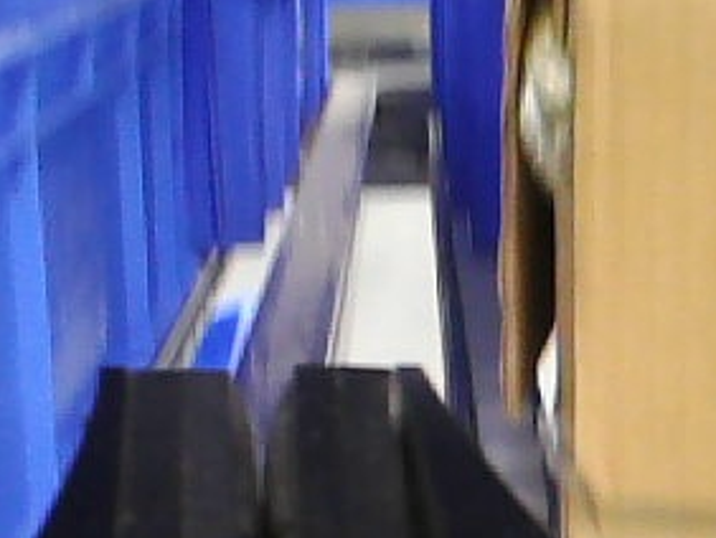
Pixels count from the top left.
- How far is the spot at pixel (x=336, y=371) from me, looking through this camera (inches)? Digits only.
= 4.8
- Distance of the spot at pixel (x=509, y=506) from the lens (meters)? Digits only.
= 0.097
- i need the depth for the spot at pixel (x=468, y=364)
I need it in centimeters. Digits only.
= 57.3
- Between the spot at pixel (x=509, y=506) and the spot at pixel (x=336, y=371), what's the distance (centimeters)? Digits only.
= 2.8
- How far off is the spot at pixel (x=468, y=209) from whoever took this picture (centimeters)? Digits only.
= 67.9
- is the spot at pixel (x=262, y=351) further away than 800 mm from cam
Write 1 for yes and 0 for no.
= 0
